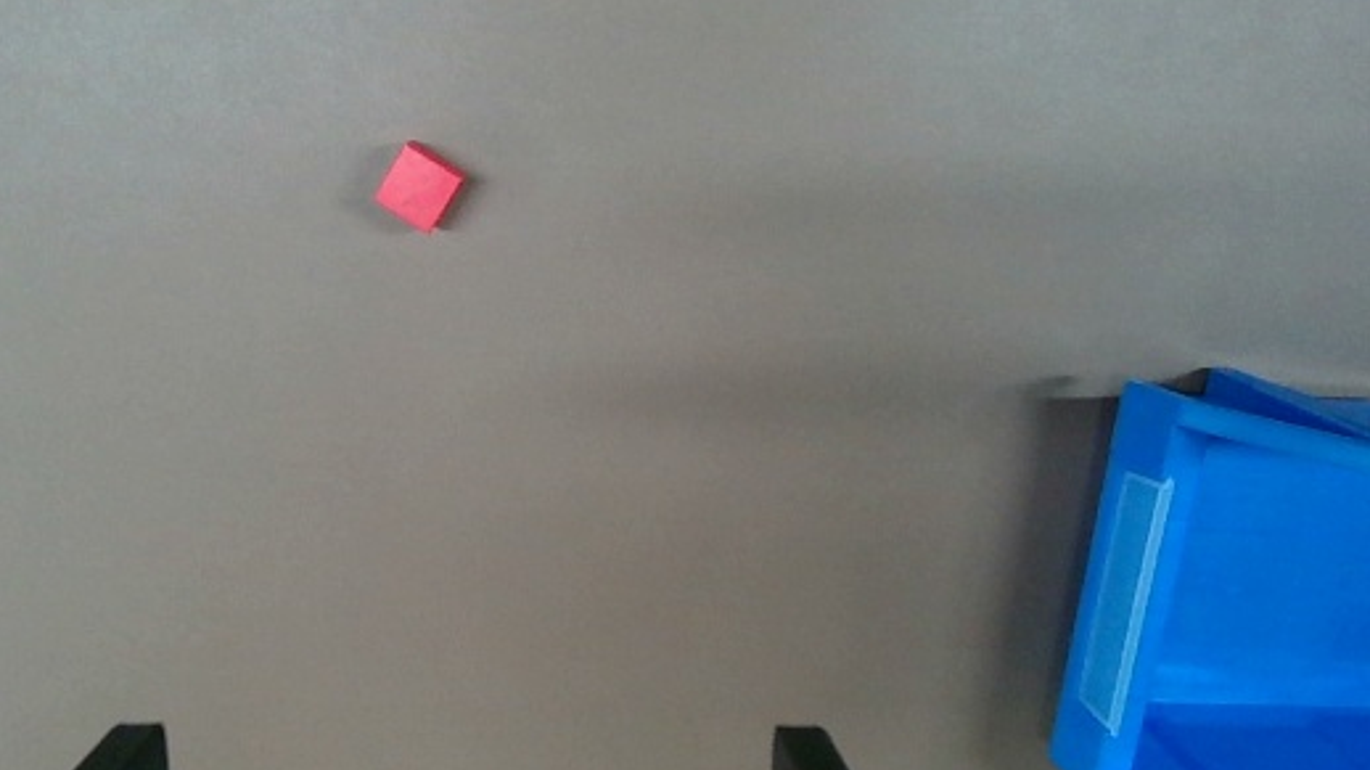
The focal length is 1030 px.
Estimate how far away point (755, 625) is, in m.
0.645
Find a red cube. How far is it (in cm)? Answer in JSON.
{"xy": [419, 183], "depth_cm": 54.1}
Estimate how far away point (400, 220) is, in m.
0.578
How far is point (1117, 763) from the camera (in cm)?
59.4
